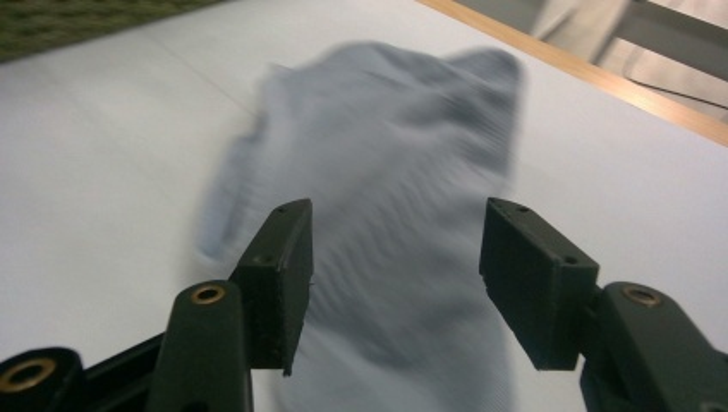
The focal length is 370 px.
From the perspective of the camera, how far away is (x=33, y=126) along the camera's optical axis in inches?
10.13

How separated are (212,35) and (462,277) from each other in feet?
1.064

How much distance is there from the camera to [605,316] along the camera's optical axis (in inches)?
2.54

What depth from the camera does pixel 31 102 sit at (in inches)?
10.70

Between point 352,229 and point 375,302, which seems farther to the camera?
point 352,229

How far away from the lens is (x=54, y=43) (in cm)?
30.8

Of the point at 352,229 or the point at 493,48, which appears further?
the point at 493,48

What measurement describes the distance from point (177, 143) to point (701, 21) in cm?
177.1

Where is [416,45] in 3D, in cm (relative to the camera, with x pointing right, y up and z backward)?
(5.7, 17.1, -39.9)

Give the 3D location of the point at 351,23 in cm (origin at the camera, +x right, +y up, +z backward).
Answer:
(-1.3, 20.2, -41.2)

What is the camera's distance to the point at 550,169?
300mm

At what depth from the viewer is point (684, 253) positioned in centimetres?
25.9

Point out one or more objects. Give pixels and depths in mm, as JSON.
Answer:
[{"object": "cloth", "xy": [404, 196], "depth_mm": 241}]

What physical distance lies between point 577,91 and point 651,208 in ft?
0.506

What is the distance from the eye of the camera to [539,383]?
19.1 cm

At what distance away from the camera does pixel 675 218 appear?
0.919ft

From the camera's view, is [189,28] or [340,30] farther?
[340,30]

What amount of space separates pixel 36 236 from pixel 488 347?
253 mm
